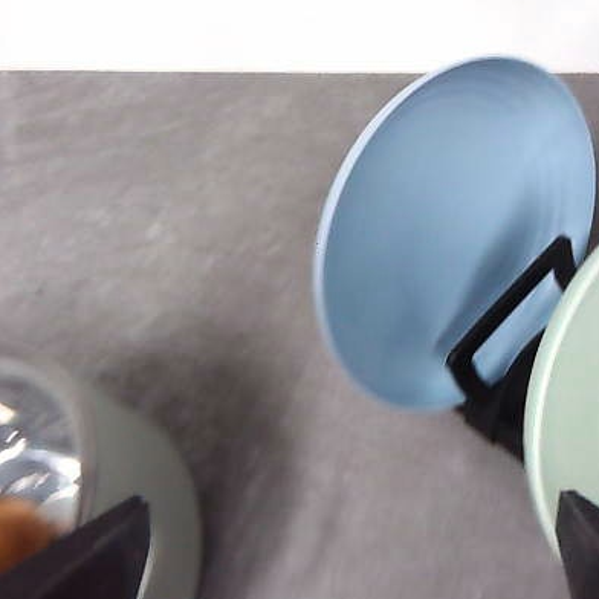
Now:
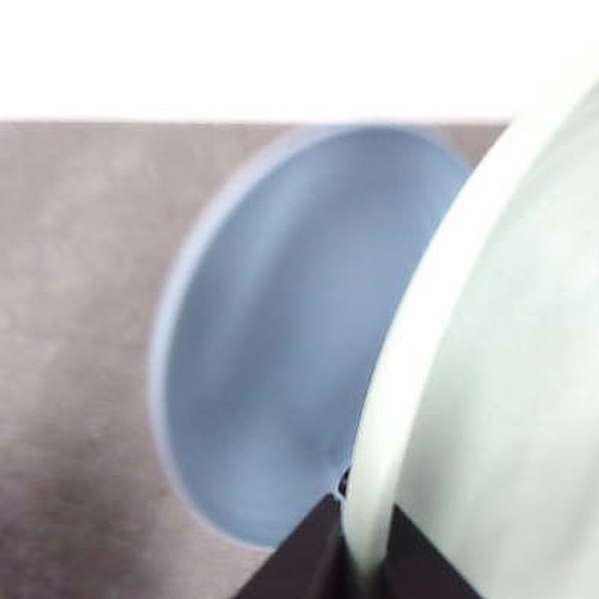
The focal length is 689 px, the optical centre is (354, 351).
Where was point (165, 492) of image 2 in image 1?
[299, 377]
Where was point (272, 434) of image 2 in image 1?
[396, 316]
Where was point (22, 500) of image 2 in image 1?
[185, 377]
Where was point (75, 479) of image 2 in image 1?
[227, 363]
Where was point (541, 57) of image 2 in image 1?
out of view
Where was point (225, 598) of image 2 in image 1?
[345, 459]
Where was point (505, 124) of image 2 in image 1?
out of view
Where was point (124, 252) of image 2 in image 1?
[271, 184]
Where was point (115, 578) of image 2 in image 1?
[257, 439]
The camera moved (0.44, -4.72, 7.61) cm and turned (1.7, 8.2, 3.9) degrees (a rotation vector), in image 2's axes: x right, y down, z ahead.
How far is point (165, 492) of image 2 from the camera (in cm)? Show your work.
In image 1: (299, 377)
Lens distortion: small
With the camera's turn undone = (299, 377) rotated by (-1.7, -8.2, -3.9) degrees = (200, 405)
Shift in y = 405 - 492 = -87 px
Pixels from centre = 405 - 351 = 54 px
Depth = (focal length * move down - pixels from centre * move ahead) / shift = (689 * (-4.72) - 54 * 7.61) / (-87) = (-3252.08 - 410.94) / (-87) = -3663.02 / (-87) = 42.1 cm
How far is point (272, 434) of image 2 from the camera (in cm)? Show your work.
In image 1: (396, 316)
Lens distortion: small
With the camera's turn undone = (396, 316) rotated by (-1.7, -8.2, -3.9) degrees = (296, 337)
Shift in y = 337 - 434 = -97 px
Pixels from centre = 337 - 351 = -14 px
Depth = (focal length * move down - pixels from centre * move ahead) / shift = (689 * (-4.72) - (-14) * 7.61) / (-97) = (-3252.08 - (-106.54)) / (-97) = -3145.54 / (-97) = 32.4 cm
